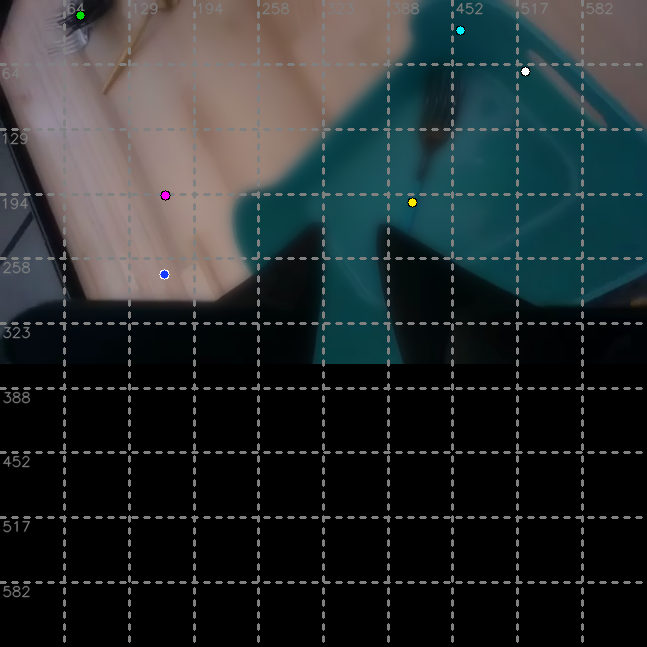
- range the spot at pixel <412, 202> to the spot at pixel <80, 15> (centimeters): 47.5
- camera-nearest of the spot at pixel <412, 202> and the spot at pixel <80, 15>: spot at pixel <412, 202>
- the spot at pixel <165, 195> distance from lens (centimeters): 39.2
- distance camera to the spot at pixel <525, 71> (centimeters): 17.1
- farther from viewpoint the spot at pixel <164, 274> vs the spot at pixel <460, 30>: spot at pixel <164, 274>
